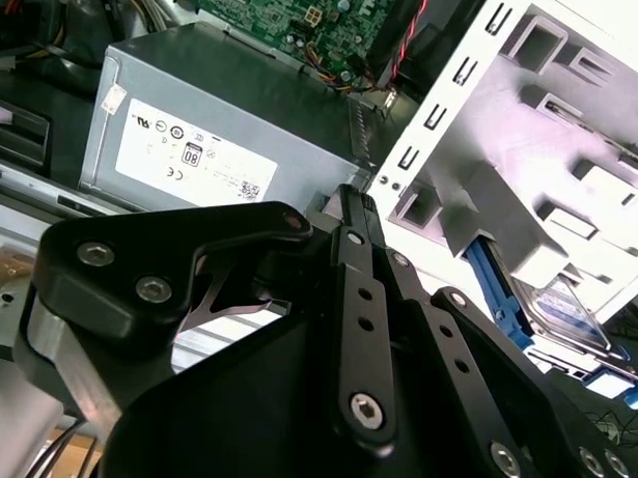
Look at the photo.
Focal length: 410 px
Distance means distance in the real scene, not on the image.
Operator: What's the length of the vector from pixel (489, 49) to pixel (580, 212)?
Robot: Going straight from pixel (489, 49) to pixel (580, 212) covers 28.8 centimeters.
Operator: What's the length of the vector from pixel (249, 7) to pixel (612, 362)?
Robot: Going straight from pixel (249, 7) to pixel (612, 362) covers 36.7 centimeters.
Operator: What's the length of the vector from pixel (586, 124) to pixel (109, 183)?
Robot: Going straight from pixel (586, 124) to pixel (109, 183) covers 36.1 centimeters.
Operator: Work out how far pixel (586, 124) is from the camera's viewpoint.
Robot: Relative to the camera, pixel (586, 124) sits at a depth of 33.6 centimeters.
Operator: i need the depth for pixel (109, 183)
Robot: From the lens, pixel (109, 183) is about 22.1 centimeters away.
Operator: does pixel (580, 212) exceed 50 centimeters in distance from the camera
True or false?
Robot: False.
Operator: From the camera's point of view, is pixel (612, 362) or pixel (489, 49) farther away?
Robot: In this photo, of pixel (489, 49) and pixel (612, 362), the more distant one is pixel (612, 362).
Operator: Okay, pixel (438, 183) versus pixel (249, 7): which one's closer to the camera?
Robot: Looking at pixel (438, 183) and pixel (249, 7), what sits nearer the lens is pixel (249, 7).
